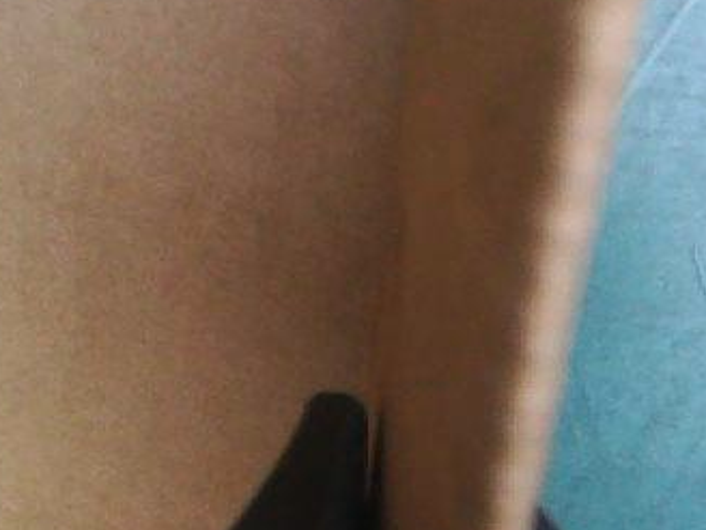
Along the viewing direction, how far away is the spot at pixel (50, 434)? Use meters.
Its depth is about 0.190 meters.

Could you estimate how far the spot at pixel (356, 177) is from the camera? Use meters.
The spot at pixel (356, 177) sits about 0.175 meters away.

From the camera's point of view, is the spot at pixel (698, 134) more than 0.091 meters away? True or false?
true

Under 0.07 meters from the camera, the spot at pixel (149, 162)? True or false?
false

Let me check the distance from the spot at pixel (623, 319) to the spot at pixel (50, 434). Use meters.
roughly 0.102 meters

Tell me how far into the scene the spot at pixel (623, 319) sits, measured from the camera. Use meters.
Its depth is about 0.187 meters.

